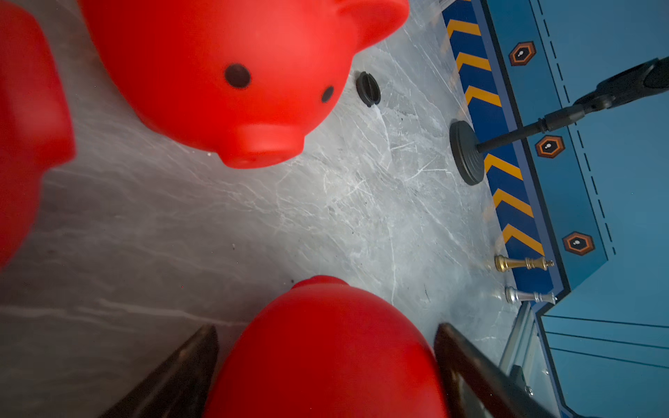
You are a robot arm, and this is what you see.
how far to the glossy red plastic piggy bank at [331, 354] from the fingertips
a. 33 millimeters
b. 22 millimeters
b
